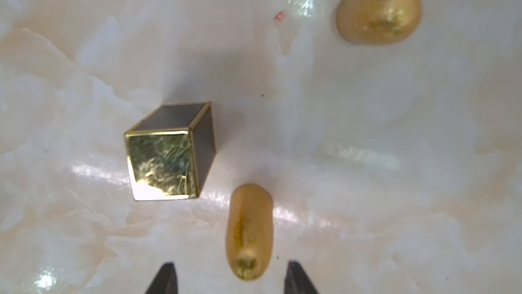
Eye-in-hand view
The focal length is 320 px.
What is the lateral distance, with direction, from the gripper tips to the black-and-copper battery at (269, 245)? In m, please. The camera can't see the black-and-copper battery from here.
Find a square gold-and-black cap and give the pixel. (170, 152)
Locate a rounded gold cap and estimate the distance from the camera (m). (249, 232), 0.114 m
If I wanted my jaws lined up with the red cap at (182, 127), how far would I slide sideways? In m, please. I don't see the red cap anywhere in the frame.
